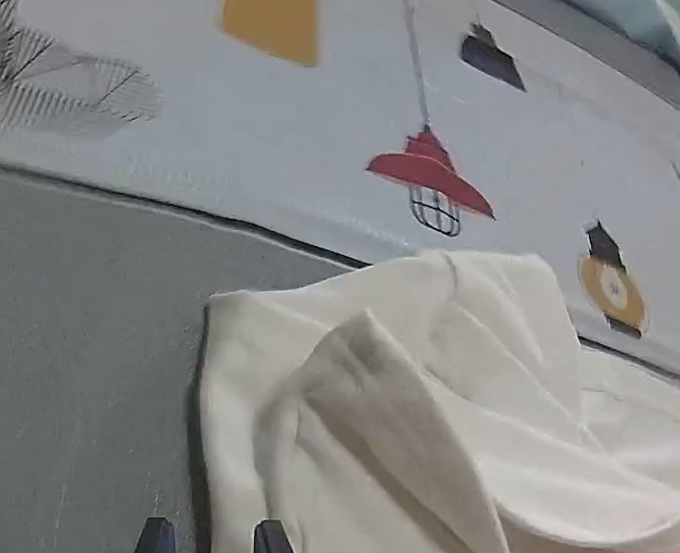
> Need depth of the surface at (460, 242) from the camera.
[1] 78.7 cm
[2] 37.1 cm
2
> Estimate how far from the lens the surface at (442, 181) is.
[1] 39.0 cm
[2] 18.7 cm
1
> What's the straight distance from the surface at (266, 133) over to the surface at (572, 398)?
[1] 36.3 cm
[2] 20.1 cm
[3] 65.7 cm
2
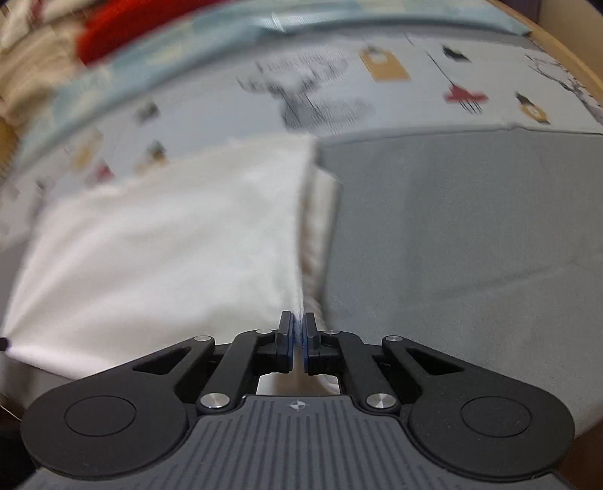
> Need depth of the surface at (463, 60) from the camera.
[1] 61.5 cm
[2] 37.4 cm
2
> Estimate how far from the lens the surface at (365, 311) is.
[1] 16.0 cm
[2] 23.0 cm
2
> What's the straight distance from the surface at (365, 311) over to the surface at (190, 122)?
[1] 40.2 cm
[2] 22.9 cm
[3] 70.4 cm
1
